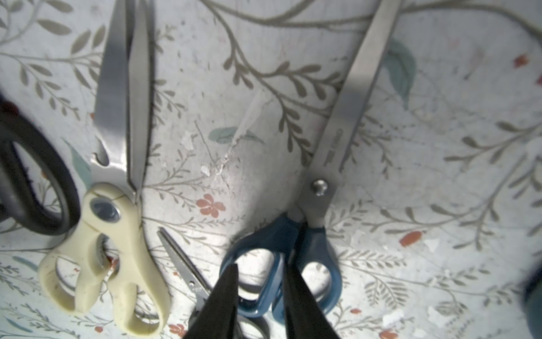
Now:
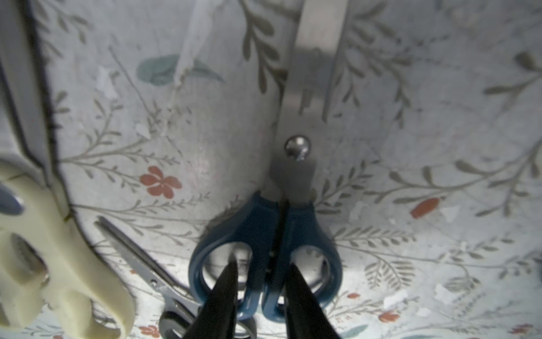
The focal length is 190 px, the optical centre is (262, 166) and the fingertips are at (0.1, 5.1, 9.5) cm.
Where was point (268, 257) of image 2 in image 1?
[285, 266]
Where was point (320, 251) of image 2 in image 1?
[327, 267]
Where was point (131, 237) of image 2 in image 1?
[180, 245]
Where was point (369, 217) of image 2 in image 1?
[367, 242]
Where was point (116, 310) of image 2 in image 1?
[160, 304]
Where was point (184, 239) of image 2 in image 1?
[220, 250]
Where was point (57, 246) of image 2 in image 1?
[132, 248]
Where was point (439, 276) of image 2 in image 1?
[430, 299]
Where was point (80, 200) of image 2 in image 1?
[150, 214]
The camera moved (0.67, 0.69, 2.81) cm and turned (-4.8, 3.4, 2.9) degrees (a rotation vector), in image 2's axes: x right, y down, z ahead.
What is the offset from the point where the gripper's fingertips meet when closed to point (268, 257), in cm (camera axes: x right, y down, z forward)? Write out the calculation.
Match in image 1: (285, 266)
Lens distortion: small
With the camera's turn undone = (285, 266) rotated by (4.8, -3.4, -2.9) degrees = (277, 245)
Disparity in y = 245 - 257 = -12 px
Pixels from centre = 245 - 166 = 79 px
Depth = (focal length * move down - pixels from centre * move ahead) / disparity = (190 * 0.69 - 79 * 2.81) / (-12) = (131.1 - 221.99) / (-12) = -90.89 / (-12) = 7.6 cm
Right of the camera ~ 0.2 cm
Down from the camera ~ 3.4 cm
From the fingertips = (right, down, depth) - fingertips = (0.2, 3.4, 7.6) - (0.1, 5.1, 9.5) = (0.1, -1.7, -1.9) cm
Between the fingers? no
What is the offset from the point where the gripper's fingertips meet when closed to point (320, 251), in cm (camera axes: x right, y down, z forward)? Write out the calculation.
Match in image 1: (327, 267)
Lens distortion: small
With the camera's turn undone = (327, 267) rotated by (4.8, -3.4, -2.9) degrees = (317, 243)
Disparity in y = 243 - 251 = -8 px, too small to triangulate
Estimated depth ~ 7.9 cm
Right of the camera ~ 2.4 cm
Down from the camera ~ 3.3 cm
From the fingertips = (right, down, depth) - fingertips = (2.4, 3.3, 7.9) - (0.1, 5.1, 9.5) = (2.3, -1.8, -1.6) cm
Between the fingers? no
